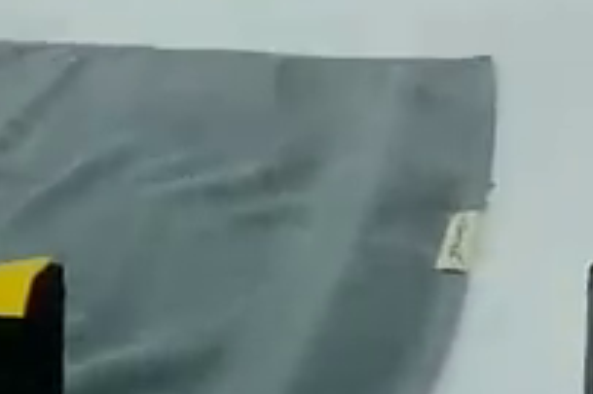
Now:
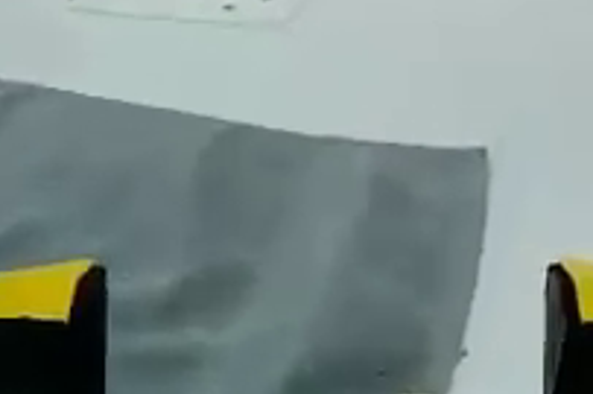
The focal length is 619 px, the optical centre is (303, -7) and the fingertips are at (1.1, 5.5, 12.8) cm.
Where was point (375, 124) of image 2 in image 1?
[402, 46]
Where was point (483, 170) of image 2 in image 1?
[490, 71]
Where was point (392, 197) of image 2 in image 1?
[423, 95]
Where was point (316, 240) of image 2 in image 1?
[370, 128]
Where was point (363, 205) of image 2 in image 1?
[402, 103]
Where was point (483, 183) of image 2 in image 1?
[491, 79]
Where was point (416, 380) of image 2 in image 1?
[462, 204]
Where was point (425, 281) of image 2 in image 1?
[456, 149]
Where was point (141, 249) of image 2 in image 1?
[228, 150]
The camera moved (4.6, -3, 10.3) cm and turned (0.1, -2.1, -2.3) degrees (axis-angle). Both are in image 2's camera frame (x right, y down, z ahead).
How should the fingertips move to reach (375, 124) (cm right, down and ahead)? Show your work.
In image 1: (402, 46)
Lens distortion: small
With the camera's turn undone = (402, 46) rotated by (-0.1, 2.1, 2.3) degrees = (423, 52)
Shift in y = 52 - 124 = -72 px
Pixels from centre = 52 - (-7) = 59 px
Depth = (focal length * move down - pixels from centre * move ahead) / shift = (619 * (-3) - 59 * 10.3) / (-72) = (-1857 - 607.7) / (-72) = -2464.7 / (-72) = 34.2 cm
Right of the camera: about 4.1 cm
Down from the camera: about 7.4 cm
Offset = (right, down, depth) - fingertips = (4.1, 7.4, 34.2) - (1.1, 5.5, 12.8) = (3.0, 1.9, 21.4) cm
Between the fingers? no
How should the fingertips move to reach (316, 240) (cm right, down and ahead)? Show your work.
In image 1: (370, 128)
Lens distortion: too large to triangulate
Depth by eye: about 28.0 cm
Right of the camera: about 0.6 cm
Down from the camera: about 11.9 cm
Offset = (right, down, depth) - fingertips = (0.6, 11.9, 28.0) - (1.1, 5.5, 12.8) = (-0.5, 6.4, 15.2) cm
Between the fingers? no
